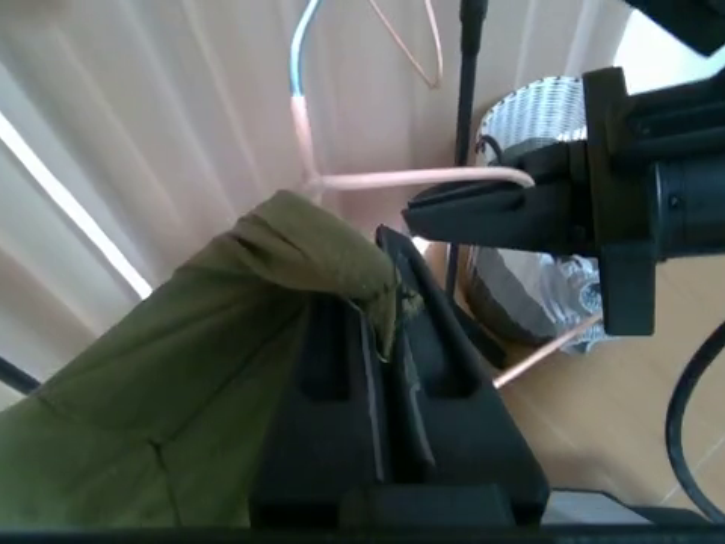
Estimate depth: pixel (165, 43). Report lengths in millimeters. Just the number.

619

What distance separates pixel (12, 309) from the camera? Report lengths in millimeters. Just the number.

738

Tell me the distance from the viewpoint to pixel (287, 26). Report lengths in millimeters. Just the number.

709

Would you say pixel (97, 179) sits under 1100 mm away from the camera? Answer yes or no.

yes

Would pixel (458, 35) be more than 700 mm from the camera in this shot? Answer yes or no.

yes

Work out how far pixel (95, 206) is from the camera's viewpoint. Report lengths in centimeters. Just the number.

66.4

